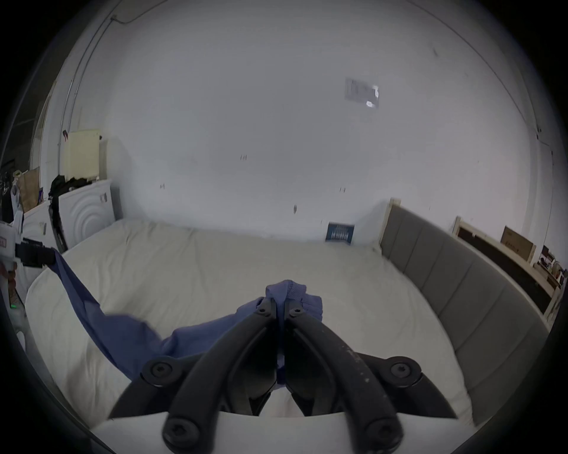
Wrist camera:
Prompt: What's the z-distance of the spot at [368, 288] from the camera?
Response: That's 60.8 cm.

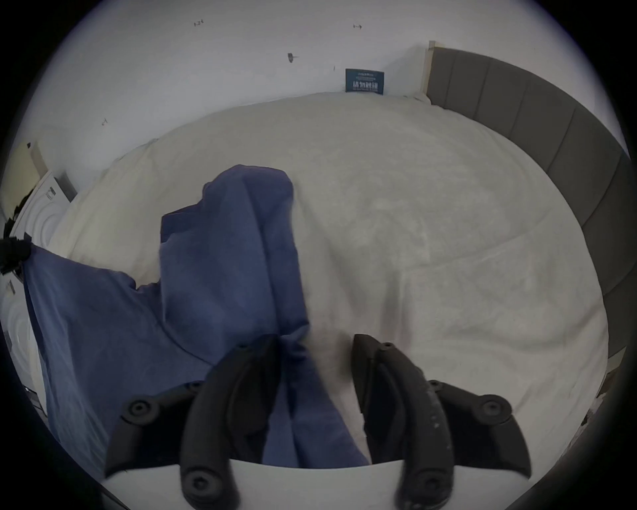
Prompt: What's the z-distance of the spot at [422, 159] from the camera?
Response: That's 18.9 cm.

